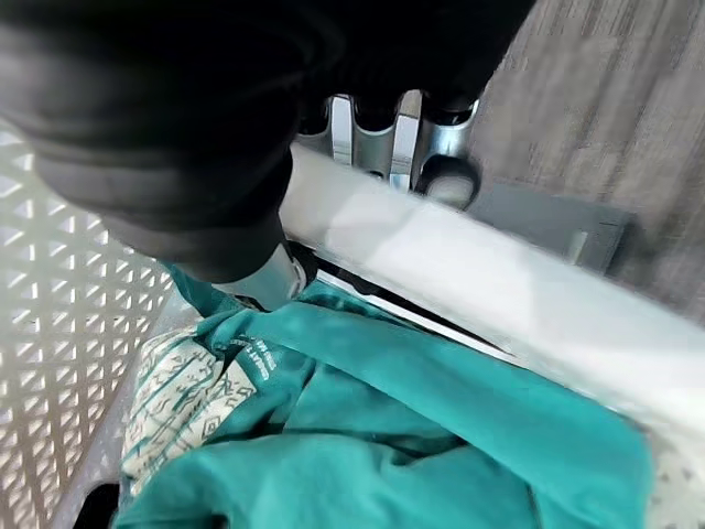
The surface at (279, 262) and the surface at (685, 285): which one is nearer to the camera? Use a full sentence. Of the surface at (279, 262) and the surface at (685, 285), the lower depth value goes to the surface at (279, 262).
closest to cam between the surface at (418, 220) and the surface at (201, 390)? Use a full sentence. Of the surface at (201, 390) and the surface at (418, 220), the one nearer the lens is the surface at (418, 220).
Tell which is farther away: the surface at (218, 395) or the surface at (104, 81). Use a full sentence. As for the surface at (218, 395) and the surface at (104, 81), the farther away is the surface at (218, 395).
